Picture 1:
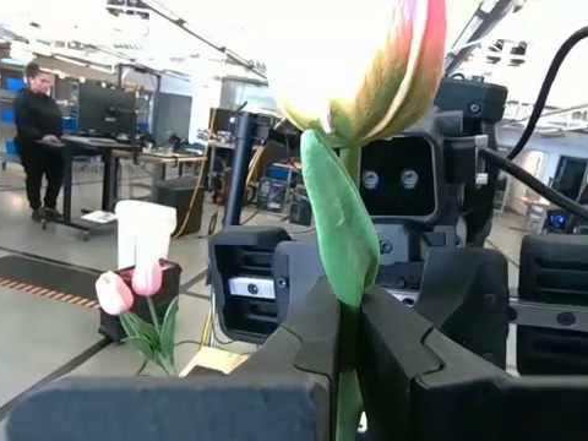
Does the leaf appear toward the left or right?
left
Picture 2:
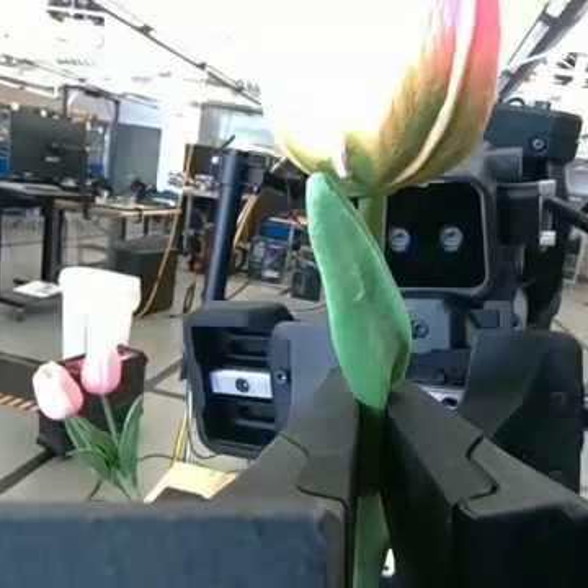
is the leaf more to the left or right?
left
